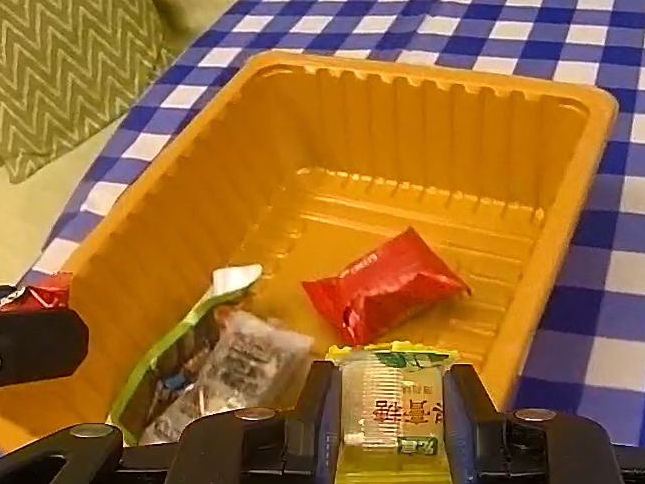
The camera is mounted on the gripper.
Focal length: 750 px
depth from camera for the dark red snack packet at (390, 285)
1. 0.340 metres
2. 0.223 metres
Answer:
1. 0.340 metres
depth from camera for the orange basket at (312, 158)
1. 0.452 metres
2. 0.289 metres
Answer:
1. 0.452 metres
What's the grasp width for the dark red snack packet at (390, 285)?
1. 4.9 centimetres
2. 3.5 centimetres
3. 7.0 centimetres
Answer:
2. 3.5 centimetres
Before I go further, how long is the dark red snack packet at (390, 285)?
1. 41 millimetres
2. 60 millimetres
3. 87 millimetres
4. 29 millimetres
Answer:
2. 60 millimetres
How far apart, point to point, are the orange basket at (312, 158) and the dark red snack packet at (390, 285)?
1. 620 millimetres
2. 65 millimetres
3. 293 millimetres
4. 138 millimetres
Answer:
4. 138 millimetres
